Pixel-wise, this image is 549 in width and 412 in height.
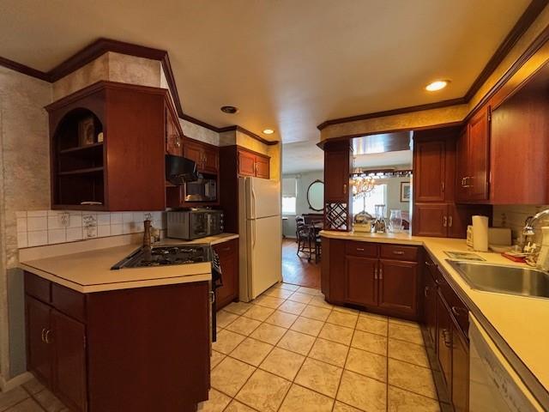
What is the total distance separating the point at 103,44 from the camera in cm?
142

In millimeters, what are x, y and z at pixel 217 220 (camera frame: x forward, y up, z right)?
(2912, -177, -713)

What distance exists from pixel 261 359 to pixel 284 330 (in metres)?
0.47

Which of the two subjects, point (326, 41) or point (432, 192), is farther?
point (432, 192)

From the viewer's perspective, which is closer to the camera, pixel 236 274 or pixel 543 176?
pixel 543 176

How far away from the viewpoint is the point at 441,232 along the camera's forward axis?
8.36ft

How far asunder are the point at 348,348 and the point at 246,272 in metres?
1.45

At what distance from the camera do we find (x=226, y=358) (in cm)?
196

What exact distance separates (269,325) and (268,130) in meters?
2.41

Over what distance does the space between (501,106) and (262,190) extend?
235 cm

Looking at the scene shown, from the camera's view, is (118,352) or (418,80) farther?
(418,80)

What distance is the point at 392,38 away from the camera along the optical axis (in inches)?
55.2

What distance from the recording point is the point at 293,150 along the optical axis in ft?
15.7

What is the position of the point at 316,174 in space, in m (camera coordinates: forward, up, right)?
(7.82, 1.05, 1.40)

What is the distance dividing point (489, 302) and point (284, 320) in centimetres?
194

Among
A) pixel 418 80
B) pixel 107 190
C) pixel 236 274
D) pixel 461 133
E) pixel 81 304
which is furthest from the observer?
pixel 236 274

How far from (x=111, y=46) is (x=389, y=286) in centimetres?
313

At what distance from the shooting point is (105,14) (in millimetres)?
1224

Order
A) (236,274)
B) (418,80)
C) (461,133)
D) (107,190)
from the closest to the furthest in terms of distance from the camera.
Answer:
(107,190) → (418,80) → (461,133) → (236,274)

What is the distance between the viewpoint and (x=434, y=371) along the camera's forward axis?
1782 millimetres

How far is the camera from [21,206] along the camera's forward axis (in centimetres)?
167

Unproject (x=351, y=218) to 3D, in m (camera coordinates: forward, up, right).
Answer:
(3.05, -0.16, 1.01)

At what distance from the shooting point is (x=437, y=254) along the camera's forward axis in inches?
72.4
